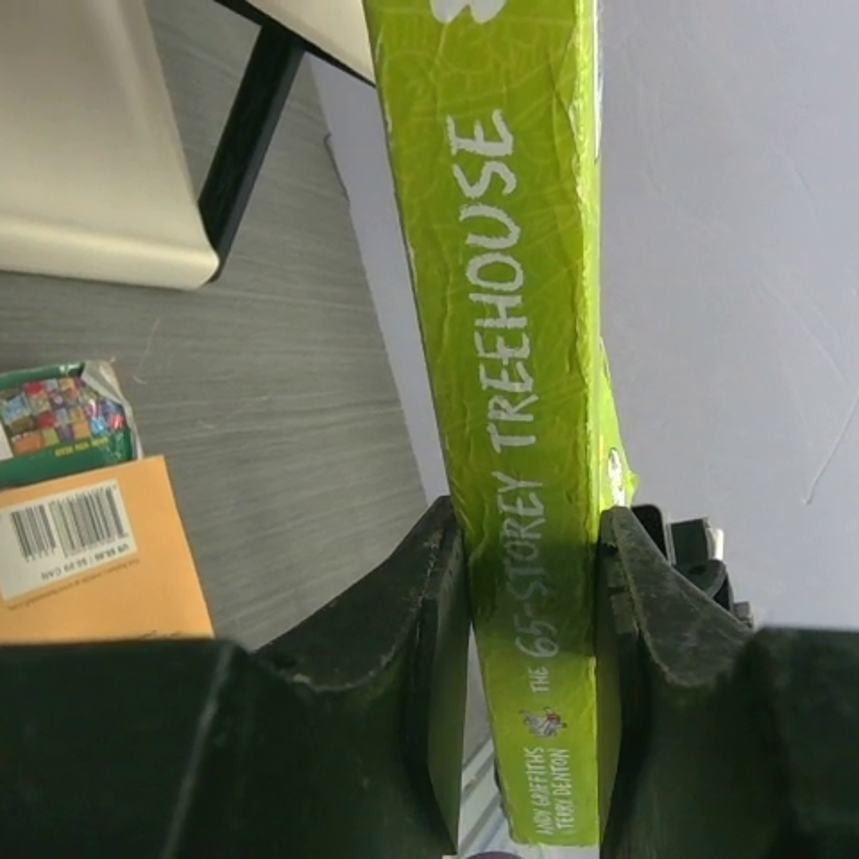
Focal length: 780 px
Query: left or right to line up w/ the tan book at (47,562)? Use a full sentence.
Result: Relative to the gripper, the tan book at (47,562) is on the left.
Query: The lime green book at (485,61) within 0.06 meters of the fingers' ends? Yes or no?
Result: no
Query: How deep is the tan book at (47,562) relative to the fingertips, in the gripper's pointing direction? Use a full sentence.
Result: Projected onto the approach axis, the distance from the fingertips to the tan book at (47,562) comes to 6.5 centimeters.
